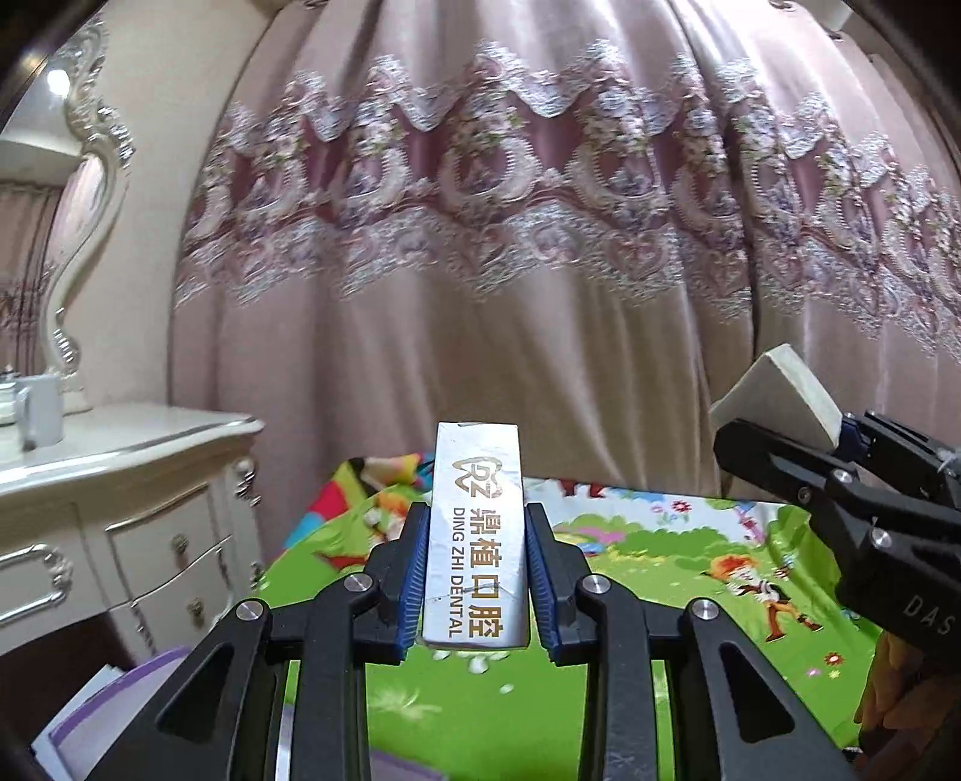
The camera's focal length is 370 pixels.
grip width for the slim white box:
3.0 centimeters
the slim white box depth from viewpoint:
11.1 centimeters
